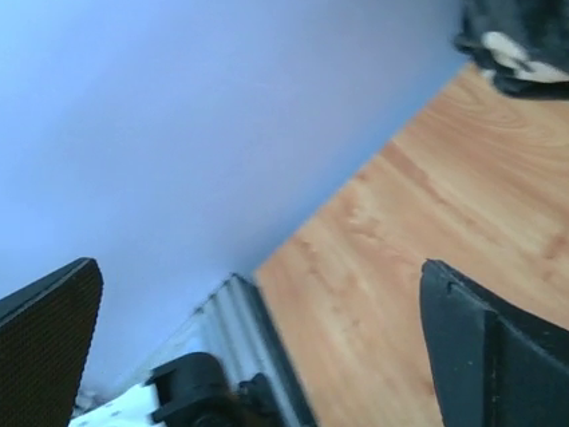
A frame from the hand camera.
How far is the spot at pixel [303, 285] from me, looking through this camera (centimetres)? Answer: 72.8 centimetres
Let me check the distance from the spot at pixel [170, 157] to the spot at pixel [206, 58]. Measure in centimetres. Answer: 13.7 centimetres
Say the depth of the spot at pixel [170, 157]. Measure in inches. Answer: 29.6 inches
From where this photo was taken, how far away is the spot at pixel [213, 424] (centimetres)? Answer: 49.8 centimetres
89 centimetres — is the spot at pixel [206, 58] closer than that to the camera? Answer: yes
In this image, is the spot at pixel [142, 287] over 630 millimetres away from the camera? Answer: yes
